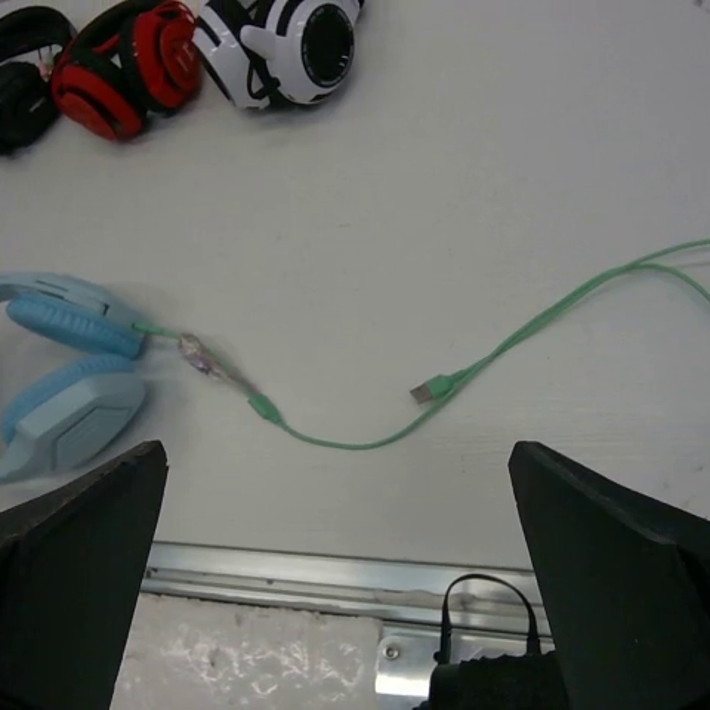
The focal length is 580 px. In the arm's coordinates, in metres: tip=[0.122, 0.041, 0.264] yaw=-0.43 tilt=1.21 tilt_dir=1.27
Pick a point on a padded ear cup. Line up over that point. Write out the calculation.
Padded ear cup: at (93, 366)
Where the gripper would land: (470, 522)
Offset right in the picture: about -0.271 m
Offset up in the picture: about 0.120 m
Picture right, in the arm's axes = (cos(yaw), sin(yaw)) = (cos(-0.43), sin(-0.43)) = (0.909, -0.417)
Picture up, in the arm's axes = (-sin(yaw), cos(yaw)) = (0.417, 0.909)
Move = offset right * picture right + offset up * picture up = -0.271 * (0.909, -0.417) + 0.120 * (0.417, 0.909) = (-0.196, 0.222) m
Target = tip + move = (0.122, 0.041) + (-0.196, 0.222) = (-0.074, 0.263) m
Distance to move = sqrt((-0.196)^2 + 0.222^2) = 0.296 m
Lined up before the move (within 0.02 m)? 0.296 >= 0.02, so no
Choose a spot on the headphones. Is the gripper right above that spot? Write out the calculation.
Headphones: at (71, 413)
Where the gripper would land: (470, 522)
Offset right in the picture: about -0.276 m
Offset up in the picture: about 0.080 m
Picture right, in the arm's axes = (cos(yaw), sin(yaw)) = (cos(-0.43), sin(-0.43)) = (0.909, -0.417)
Picture up, in the arm's axes = (-sin(yaw), cos(yaw)) = (0.417, 0.909)
Move = offset right * picture right + offset up * picture up = -0.276 * (0.909, -0.417) + 0.080 * (0.417, 0.909) = (-0.218, 0.188) m
Target = tip + move = (0.122, 0.041) + (-0.218, 0.188) = (-0.096, 0.229) m
Distance to move = sqrt((-0.218)^2 + 0.188^2) = 0.288 m
Lined up (within 0.02 m)? 0.288 >= 0.02, so no
